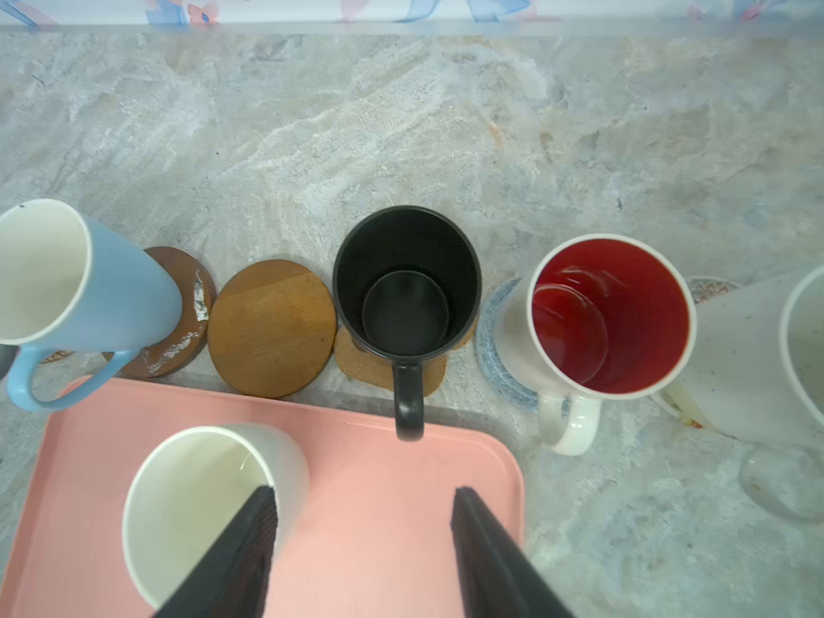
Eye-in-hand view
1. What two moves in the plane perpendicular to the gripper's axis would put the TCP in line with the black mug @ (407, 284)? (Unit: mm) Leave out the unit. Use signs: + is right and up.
(38, -23)
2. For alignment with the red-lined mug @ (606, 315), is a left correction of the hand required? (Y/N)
N
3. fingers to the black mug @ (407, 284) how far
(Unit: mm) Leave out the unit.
203
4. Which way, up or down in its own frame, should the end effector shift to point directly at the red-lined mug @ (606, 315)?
down
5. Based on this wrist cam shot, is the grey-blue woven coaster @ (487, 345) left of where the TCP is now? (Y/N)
N
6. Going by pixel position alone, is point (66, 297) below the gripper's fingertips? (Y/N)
N
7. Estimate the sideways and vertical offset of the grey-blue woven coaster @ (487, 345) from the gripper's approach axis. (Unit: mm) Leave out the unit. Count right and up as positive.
(99, -58)
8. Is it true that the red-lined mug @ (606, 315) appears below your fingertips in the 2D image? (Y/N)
N
